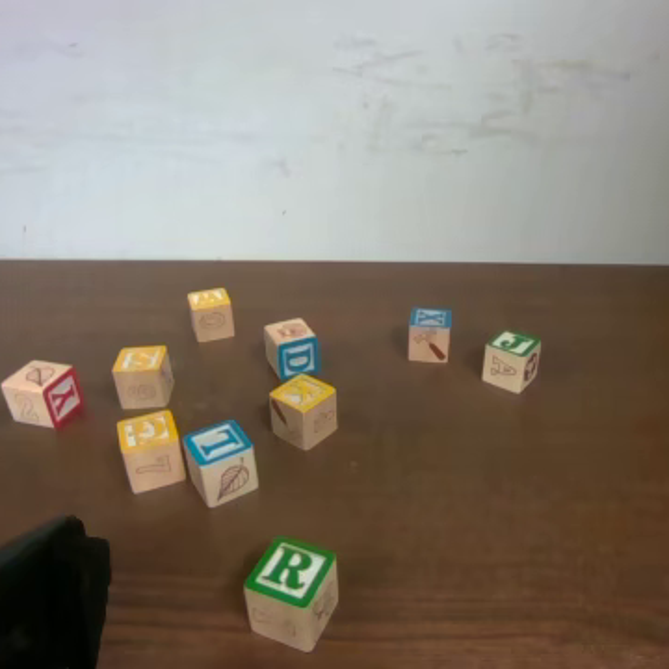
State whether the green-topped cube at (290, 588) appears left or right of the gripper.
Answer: left
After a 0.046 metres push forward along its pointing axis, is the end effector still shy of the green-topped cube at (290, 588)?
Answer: yes
